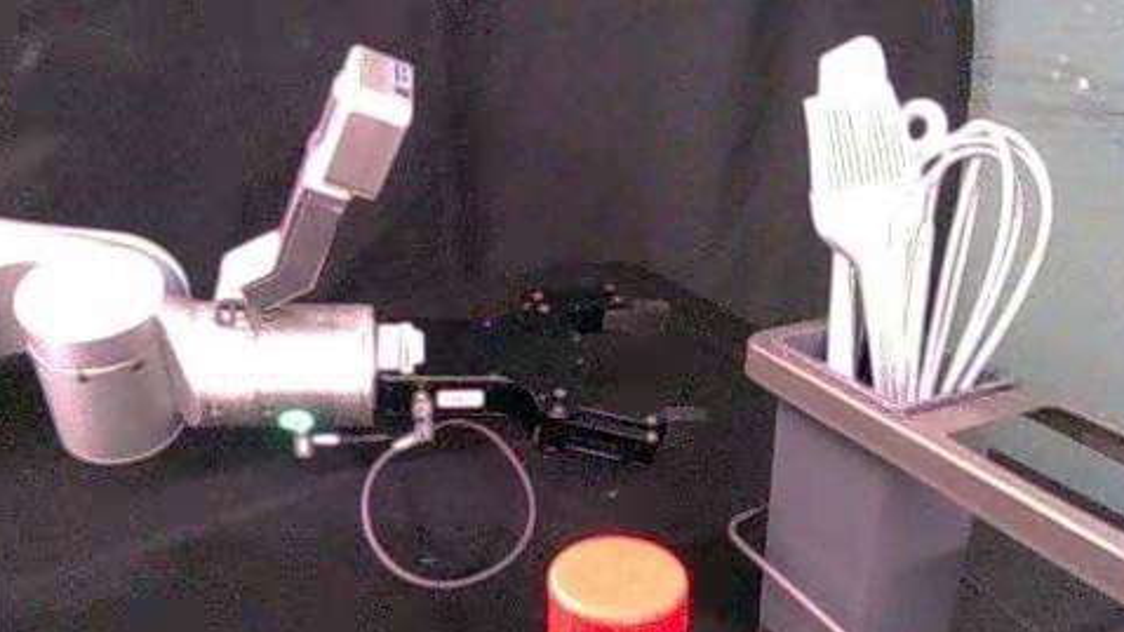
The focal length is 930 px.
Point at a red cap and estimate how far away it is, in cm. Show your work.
Location: (617, 588)
Endpoints: (549, 623), (687, 623)
Size in the image = 687 − 549 = 138 px
True size ≈ 2.8 cm
Distance from the camera = focal length × true size / size in the image = 930 × 2.8 / 138 = 18.9 cm
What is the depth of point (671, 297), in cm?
86.7
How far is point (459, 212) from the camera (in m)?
0.869
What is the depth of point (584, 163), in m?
0.889
